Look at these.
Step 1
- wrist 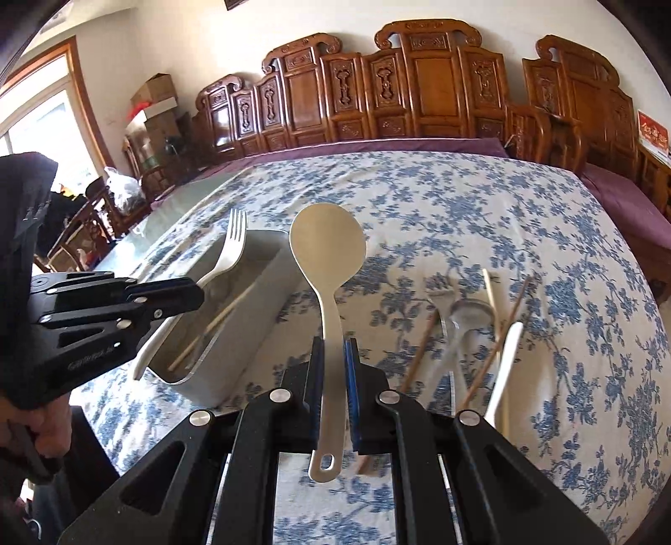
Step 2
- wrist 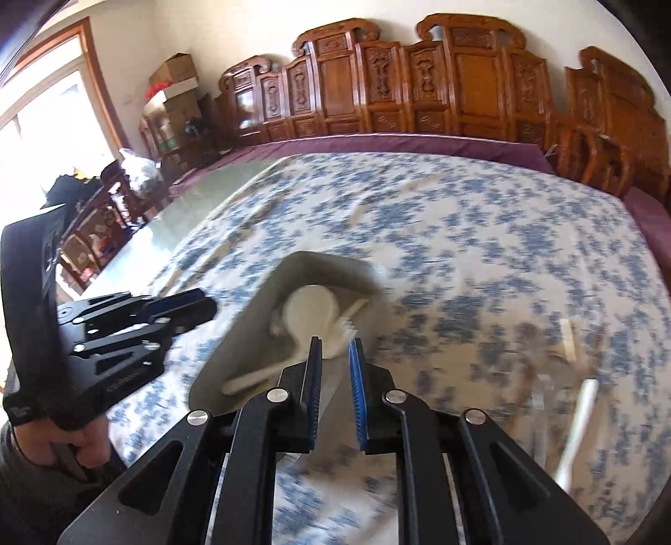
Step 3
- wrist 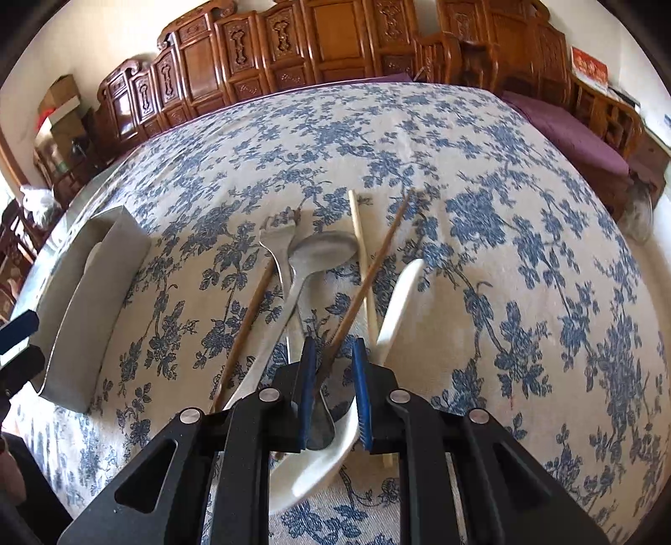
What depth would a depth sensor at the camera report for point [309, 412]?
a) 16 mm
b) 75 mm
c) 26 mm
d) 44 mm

b

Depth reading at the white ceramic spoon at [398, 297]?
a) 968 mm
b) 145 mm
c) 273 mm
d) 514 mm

b

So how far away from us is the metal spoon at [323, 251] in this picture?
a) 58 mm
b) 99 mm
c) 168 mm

c

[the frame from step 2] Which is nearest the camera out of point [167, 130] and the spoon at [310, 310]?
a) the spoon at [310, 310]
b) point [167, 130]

a

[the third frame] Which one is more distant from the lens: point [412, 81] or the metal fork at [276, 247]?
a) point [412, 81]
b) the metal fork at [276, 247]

a

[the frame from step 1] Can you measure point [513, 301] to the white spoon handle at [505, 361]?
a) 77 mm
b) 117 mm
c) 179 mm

a

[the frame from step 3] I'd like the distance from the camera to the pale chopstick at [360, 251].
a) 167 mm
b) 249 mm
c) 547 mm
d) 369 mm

a

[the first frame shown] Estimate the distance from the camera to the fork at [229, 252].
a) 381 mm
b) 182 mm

b

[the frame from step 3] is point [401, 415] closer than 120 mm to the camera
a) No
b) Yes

b

